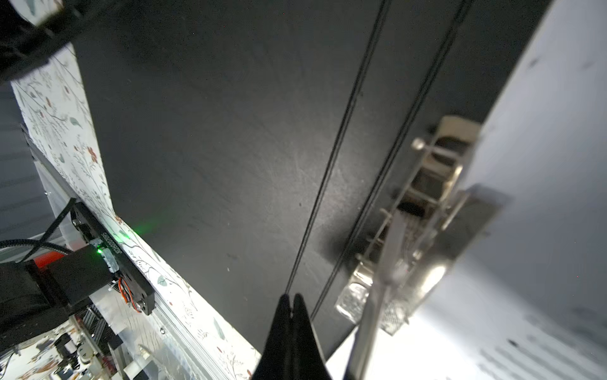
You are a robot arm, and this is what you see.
Distance between the spot at (330, 291) and the spot at (467, 253) please
(Unit: cm) Tell me briefly.

The distance is about 6 centimetres.

Which is nearest the camera out of the spot at (467, 253) and the spot at (303, 204)? Tell me briefly.

The spot at (467, 253) is closer to the camera.

Next, the distance between the spot at (303, 204) and the spot at (366, 19). (Unit: cm) Tell me briefly.

Straight line: 7 centimetres.

Check the photo: how much farther is the spot at (391, 300) than the spot at (499, 217) in cm? Tell me briefly.

The gap is 3 centimetres.

From the camera, how far is the spot at (330, 291) in cm? Tell me briefly.

The depth is 11 centimetres.

